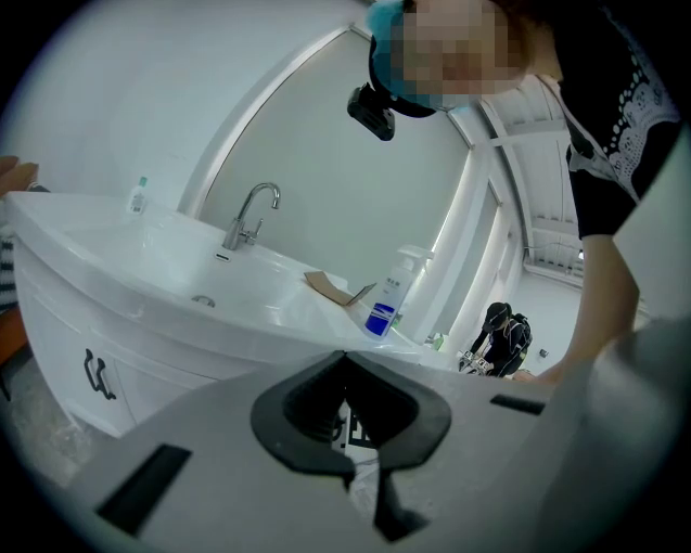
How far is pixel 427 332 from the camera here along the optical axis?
1292 mm

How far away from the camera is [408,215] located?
102.3 centimetres

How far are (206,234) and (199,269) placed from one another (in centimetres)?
14.9

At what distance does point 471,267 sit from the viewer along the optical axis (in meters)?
1.57

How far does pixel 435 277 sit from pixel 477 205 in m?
0.77

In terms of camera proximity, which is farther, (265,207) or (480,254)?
(480,254)

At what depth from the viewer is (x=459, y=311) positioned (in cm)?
173.3

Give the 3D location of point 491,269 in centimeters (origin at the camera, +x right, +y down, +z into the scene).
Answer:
(196.8, -8.6, 176.1)

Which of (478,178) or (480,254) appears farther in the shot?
(480,254)

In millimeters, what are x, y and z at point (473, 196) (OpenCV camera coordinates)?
(1125, -694, 1125)

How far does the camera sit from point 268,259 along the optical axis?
1.919 feet

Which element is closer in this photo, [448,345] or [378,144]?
[378,144]

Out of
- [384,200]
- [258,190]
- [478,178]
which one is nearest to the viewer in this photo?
[258,190]

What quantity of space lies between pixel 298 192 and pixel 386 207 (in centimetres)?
52.7

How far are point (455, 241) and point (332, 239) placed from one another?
1.04 metres

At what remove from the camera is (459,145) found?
41.16 inches

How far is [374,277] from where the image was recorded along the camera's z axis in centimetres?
105.9

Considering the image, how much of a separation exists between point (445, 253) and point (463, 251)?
0.553 ft

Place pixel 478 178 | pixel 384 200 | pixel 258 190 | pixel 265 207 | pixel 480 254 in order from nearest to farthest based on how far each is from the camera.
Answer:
1. pixel 258 190
2. pixel 265 207
3. pixel 384 200
4. pixel 478 178
5. pixel 480 254

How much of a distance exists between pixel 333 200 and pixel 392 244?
0.48 meters

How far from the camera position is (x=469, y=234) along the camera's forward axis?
3.845ft

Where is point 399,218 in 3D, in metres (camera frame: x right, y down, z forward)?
(0.355, -0.380, 1.001)

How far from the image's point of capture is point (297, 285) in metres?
0.55
